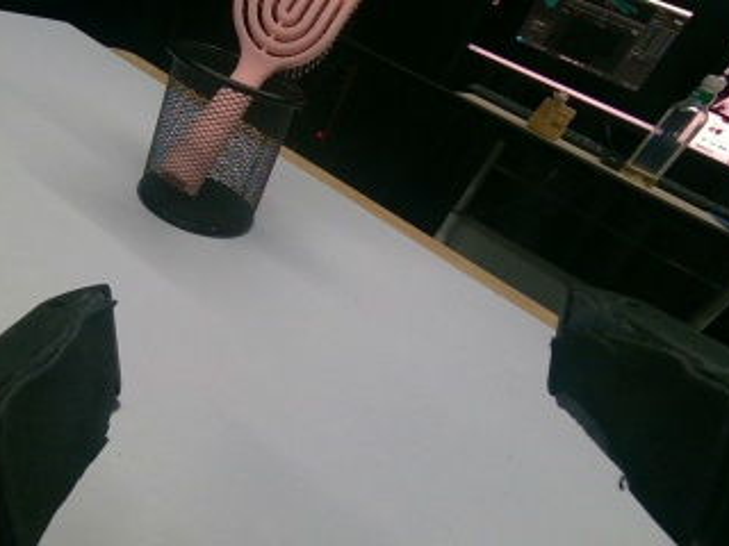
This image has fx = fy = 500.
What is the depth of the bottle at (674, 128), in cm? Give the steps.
Physical size ≈ 7.8 cm
Edge pixels: (661, 117), (690, 140)
Size in the image = √((690 - 661)² + (140 - 117)²) = 37 px
Distance = focal length × physical size / size in the image = 500 × 7.8 / 37 = 105.4 cm
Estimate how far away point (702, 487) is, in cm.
6.2
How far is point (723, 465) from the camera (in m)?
0.060
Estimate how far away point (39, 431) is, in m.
0.064
